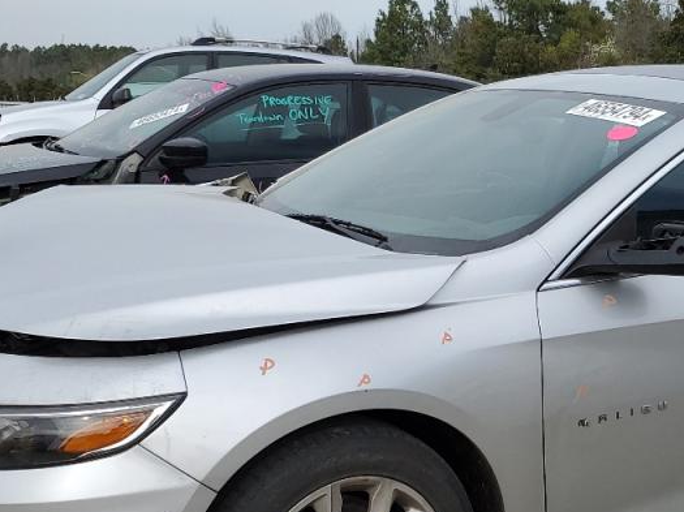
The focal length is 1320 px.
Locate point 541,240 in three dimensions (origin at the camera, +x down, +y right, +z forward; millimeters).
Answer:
(-44, 532, 3511)

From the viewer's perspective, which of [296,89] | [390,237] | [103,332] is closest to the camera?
[103,332]

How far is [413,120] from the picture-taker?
4713 mm

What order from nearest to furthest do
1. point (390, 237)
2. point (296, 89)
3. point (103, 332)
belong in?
point (103, 332) < point (390, 237) < point (296, 89)

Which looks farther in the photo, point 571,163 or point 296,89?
point 296,89

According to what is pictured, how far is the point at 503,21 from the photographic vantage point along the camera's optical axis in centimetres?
5632

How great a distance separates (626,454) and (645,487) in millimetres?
135

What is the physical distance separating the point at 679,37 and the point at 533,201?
3570 cm

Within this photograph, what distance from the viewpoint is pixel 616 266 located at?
3.42 m

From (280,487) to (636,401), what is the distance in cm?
103

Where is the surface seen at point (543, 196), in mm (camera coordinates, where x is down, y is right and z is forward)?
(-170, 566, 3697)

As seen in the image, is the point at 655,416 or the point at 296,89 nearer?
the point at 655,416

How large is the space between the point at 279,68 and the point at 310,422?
535 centimetres

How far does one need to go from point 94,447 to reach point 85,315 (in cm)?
31

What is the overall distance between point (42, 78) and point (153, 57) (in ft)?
176

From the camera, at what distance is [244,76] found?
8.11 m

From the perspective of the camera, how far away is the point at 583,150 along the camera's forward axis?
3829 mm

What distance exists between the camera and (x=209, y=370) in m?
3.09

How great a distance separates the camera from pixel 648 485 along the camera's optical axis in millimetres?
3550

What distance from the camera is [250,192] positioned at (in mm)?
4709

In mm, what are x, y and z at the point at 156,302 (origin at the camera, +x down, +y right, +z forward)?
(111, -420, 3117)

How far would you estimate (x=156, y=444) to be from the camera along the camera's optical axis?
9.81 feet
